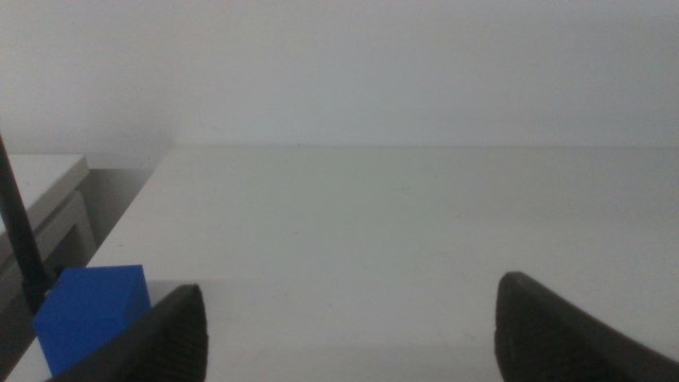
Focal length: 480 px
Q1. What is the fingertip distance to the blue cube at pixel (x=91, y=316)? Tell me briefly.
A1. Distance is 23.5 cm.

